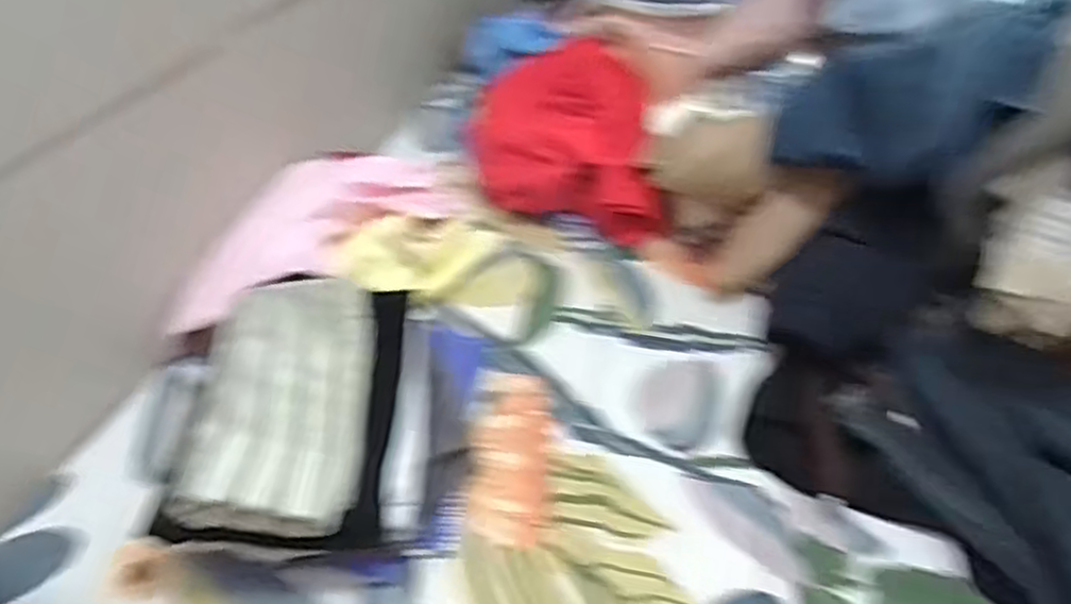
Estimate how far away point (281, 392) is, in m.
0.623
